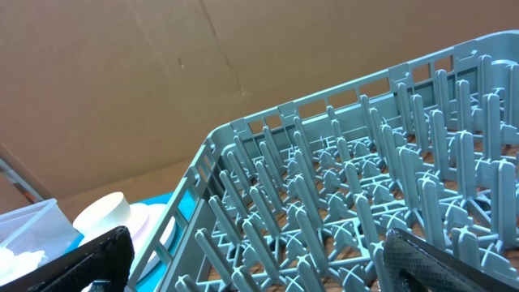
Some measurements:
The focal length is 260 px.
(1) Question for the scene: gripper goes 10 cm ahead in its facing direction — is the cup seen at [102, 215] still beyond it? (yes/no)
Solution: Yes.
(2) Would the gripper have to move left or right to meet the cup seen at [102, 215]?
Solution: left
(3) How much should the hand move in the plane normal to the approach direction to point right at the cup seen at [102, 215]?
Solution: 22.4 cm to the left, then 17.7 cm down.
